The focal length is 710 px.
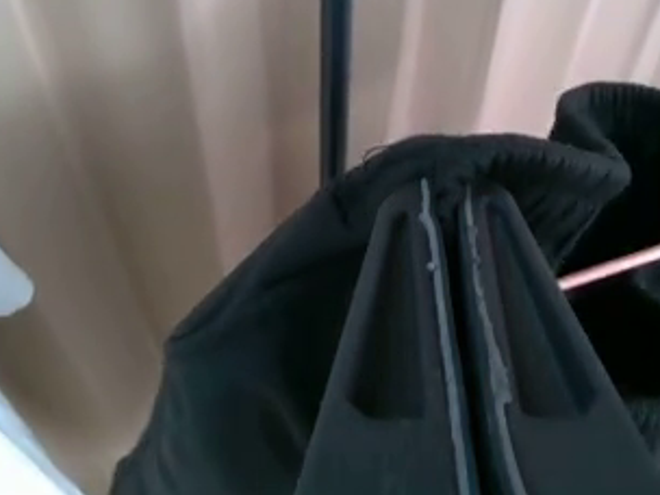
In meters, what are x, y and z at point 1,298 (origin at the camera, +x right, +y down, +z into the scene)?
(-0.285, 0.044, 0.645)

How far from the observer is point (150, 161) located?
71.4 cm

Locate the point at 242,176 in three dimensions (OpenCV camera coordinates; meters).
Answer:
(-0.095, -0.081, 0.804)

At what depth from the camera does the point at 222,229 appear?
2.665 feet

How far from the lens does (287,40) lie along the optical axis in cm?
71.7

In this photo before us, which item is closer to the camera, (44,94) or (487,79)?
(44,94)

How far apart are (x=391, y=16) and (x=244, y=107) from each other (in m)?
0.180

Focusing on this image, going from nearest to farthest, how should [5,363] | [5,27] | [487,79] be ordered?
[5,27]
[5,363]
[487,79]

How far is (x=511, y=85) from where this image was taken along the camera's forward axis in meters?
0.951

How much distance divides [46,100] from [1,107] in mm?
54

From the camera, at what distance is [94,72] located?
61.8cm

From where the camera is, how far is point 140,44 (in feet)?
1.946

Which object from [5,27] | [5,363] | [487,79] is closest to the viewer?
[5,27]

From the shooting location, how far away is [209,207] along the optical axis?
0.767 meters

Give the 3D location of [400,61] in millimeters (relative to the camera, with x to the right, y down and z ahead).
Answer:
(81, -207, 777)

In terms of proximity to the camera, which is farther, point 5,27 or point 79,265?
point 79,265

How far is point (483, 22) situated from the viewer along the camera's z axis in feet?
2.713

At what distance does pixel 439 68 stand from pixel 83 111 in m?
0.412

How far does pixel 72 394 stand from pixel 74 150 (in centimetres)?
30.8

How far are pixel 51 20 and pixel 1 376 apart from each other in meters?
0.376

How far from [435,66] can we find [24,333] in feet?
1.754

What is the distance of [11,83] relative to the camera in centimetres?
58.3
